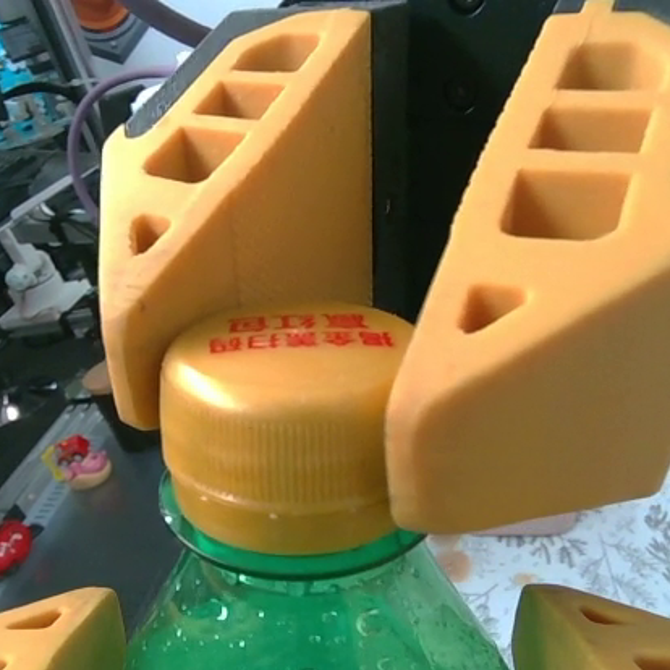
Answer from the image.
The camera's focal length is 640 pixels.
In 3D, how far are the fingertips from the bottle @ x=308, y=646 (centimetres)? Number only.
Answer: 2.4
